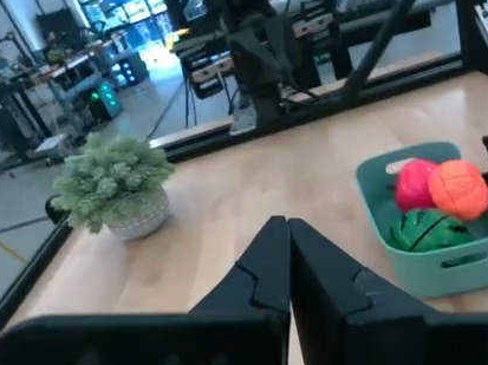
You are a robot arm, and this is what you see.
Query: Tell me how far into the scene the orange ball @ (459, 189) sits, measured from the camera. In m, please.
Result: 0.310 m
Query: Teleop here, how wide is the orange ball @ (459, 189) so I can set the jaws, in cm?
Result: 4.2 cm
